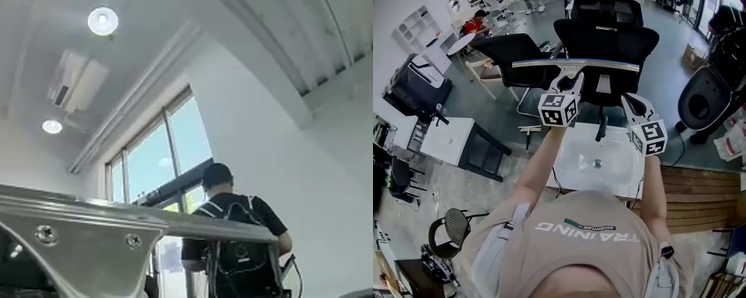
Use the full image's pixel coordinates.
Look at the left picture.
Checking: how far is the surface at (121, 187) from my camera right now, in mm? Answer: Its depth is about 5120mm.
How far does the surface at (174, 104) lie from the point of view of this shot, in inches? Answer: Somewhere near 184.1in.
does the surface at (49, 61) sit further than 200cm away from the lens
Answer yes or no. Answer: Yes
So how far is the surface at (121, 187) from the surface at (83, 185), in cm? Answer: About 167.6cm apart.
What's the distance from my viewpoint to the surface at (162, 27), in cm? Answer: About 430.0cm from the camera.
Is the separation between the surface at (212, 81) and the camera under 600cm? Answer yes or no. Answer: Yes
